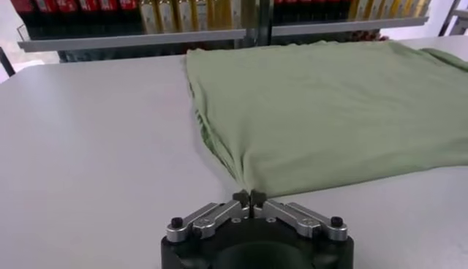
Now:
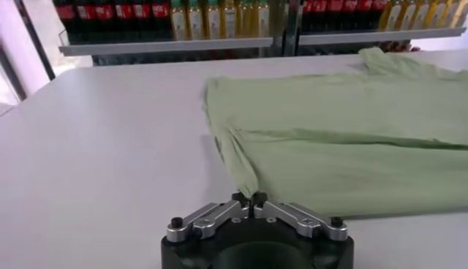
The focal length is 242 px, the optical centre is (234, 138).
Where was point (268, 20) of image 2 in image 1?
[240, 12]
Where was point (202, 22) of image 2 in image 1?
[173, 14]
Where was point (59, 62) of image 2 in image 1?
[25, 58]
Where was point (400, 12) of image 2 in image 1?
[368, 1]
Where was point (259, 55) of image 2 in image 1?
[235, 46]
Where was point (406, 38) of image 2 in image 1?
[376, 27]
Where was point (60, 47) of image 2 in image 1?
[19, 43]
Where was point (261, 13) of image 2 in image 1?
[233, 4]
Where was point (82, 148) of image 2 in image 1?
[41, 150]
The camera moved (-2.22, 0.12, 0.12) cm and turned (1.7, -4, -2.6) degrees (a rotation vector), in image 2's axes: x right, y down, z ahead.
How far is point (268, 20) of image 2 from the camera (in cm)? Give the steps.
Match in image 1: (240, 12)
Lens distortion: small
Without the rotation = (240, 12) rotated by (-1.7, 4, 2.6) degrees = (262, 21)
Parallax in x = 262 - 268 = -6 px, too small to triangulate
Depth by eye ≈ 103.6 cm
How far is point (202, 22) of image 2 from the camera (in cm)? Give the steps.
Match in image 1: (173, 14)
Lens distortion: small
Without the rotation = (173, 14) rotated by (-1.7, 4, 2.6) degrees = (197, 22)
Parallax in x = 197 - 202 = -5 px, too small to triangulate
Depth by eye ≈ 100.8 cm
